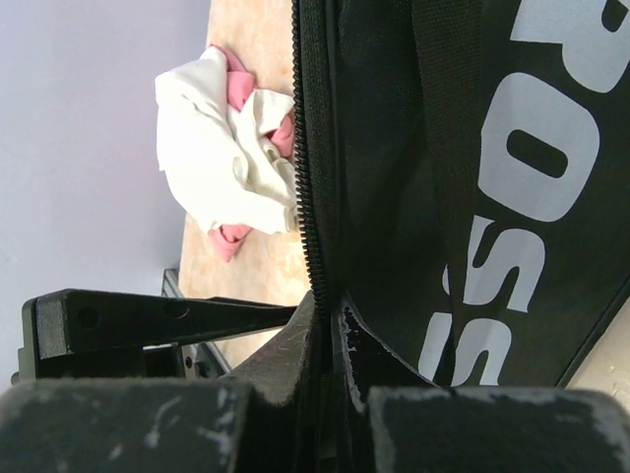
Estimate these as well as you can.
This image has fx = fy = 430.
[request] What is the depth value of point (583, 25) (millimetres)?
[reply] Approximately 184 millimetres
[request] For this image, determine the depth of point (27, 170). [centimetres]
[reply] Approximately 63 centimetres
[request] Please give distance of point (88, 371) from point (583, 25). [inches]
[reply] Approximately 10 inches
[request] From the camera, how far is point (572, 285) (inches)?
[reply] Approximately 8 inches
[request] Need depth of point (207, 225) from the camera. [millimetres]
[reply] Approximately 530 millimetres
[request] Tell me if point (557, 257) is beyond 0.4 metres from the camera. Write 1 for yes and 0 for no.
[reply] 0
